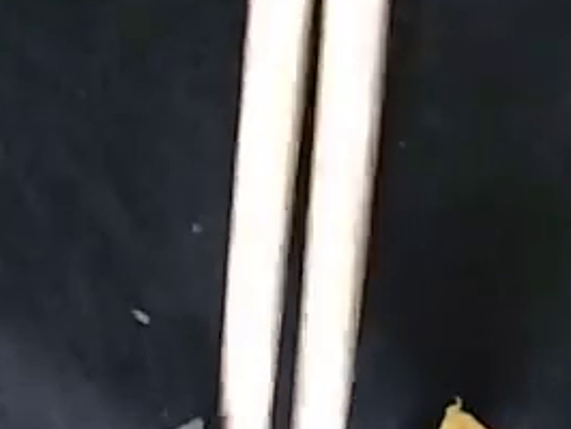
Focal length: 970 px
The distance separating the surface at <286, 239> and the surface at <408, 41> is roughly 2.6 cm.
Straight-line distance, the surface at <192, 337> to the surface at <275, 140>: 2.6 cm.
The camera sees the surface at <408, 41> at a depth of 10.6 cm.
The distance from the camera to the surface at <361, 400> is 11.9 cm.
